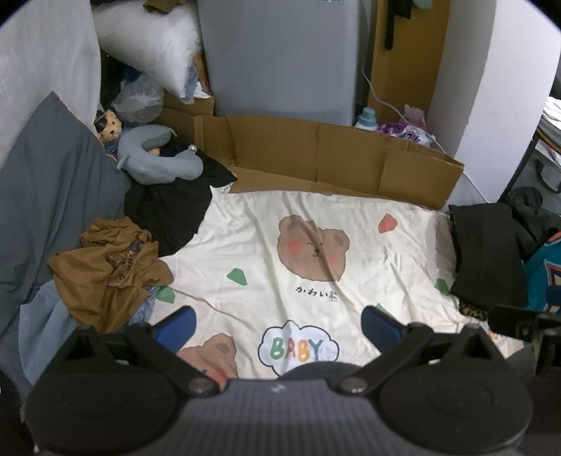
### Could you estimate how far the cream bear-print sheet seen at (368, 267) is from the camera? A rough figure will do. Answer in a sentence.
It's roughly 65 centimeters from the lens.

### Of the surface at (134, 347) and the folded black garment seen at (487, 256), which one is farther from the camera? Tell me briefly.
the folded black garment seen at (487, 256)

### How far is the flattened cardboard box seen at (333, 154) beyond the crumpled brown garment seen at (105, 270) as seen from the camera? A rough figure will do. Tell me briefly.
Around 25 centimeters deeper.

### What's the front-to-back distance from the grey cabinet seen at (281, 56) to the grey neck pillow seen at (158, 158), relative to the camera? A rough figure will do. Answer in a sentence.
My estimate is 9 centimeters.

